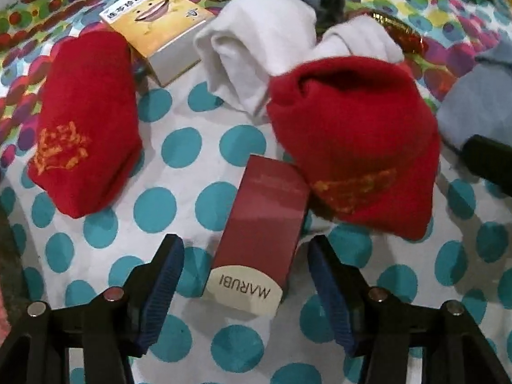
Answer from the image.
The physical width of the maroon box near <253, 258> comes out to three centimetres.
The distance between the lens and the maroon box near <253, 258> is ten centimetres.
